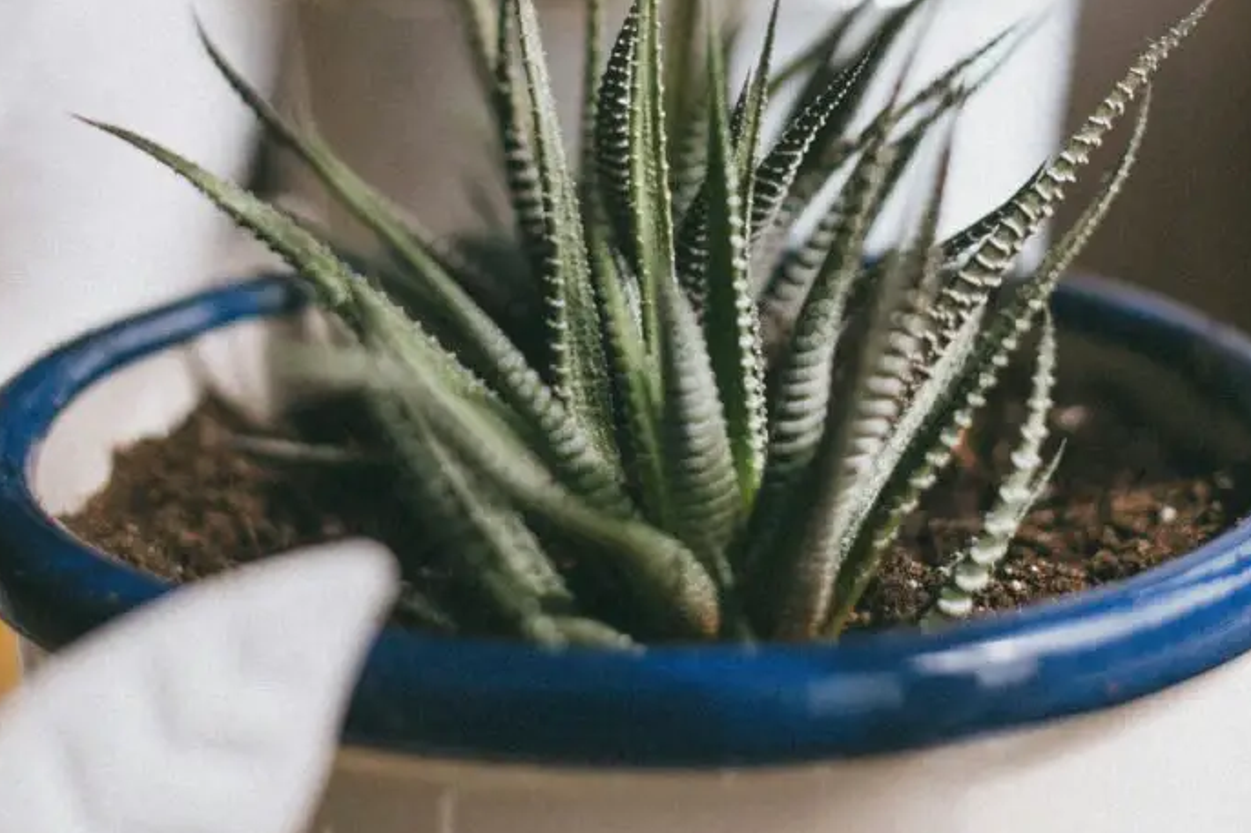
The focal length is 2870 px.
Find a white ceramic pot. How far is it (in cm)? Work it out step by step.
Location: (440, 117)
Opposite edges: (289, 92), (1071, 35)
Size in pixels = sqrt((1071 - 289)^2 + (92 - 35)^2) = 784 px
Actual size ≈ 11.0 cm
Depth = focal length * actual size / size in pixels = 2870 * 11.0 / 784 = 40.3 cm
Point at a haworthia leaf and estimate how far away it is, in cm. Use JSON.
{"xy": [560, 221], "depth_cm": 25.2}
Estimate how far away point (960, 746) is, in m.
0.219
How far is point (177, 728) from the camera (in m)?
0.210
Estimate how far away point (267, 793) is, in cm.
21.0
